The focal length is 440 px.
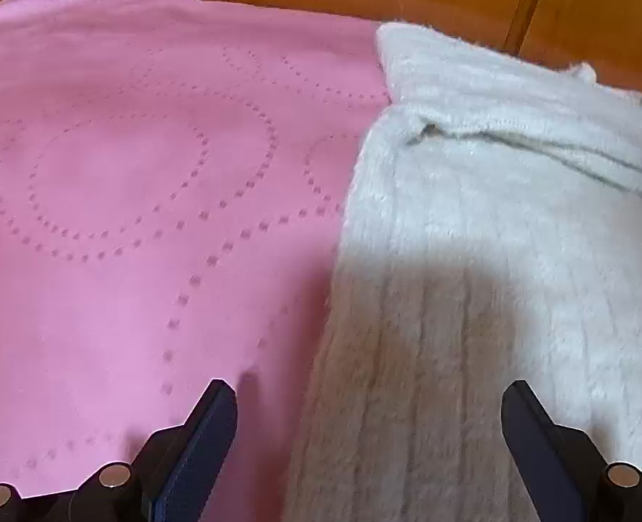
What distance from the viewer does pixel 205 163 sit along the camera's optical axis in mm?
215

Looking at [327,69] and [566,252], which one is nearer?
[566,252]

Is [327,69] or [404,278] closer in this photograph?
[404,278]

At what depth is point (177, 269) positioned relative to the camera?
0.172 metres

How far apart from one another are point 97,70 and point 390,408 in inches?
11.85

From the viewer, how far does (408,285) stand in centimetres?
15.9

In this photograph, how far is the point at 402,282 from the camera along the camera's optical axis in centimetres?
16.0

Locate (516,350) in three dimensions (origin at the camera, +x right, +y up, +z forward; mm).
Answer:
(69, -32, 143)

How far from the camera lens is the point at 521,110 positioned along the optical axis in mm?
221

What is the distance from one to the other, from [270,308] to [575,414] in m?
0.119

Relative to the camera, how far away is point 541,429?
0.279 ft

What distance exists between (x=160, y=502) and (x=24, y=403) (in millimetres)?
97

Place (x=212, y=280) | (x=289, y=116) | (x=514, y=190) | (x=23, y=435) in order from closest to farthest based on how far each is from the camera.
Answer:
(x=23, y=435) < (x=212, y=280) < (x=514, y=190) < (x=289, y=116)

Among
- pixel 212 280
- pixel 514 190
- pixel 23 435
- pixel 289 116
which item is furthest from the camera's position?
pixel 289 116

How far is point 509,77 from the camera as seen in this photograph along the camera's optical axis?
0.261 meters

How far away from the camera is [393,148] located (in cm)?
20.8

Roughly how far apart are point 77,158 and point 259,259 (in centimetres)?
12.4

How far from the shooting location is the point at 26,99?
0.244 meters

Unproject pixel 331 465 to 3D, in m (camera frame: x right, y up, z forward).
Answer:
(0.002, -0.059, 0.117)

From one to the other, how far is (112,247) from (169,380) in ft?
0.222

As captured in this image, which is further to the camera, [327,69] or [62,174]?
[327,69]

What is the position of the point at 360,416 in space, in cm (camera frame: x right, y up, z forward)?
(1.1, -4.7, 12.7)

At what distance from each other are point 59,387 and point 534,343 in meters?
0.175
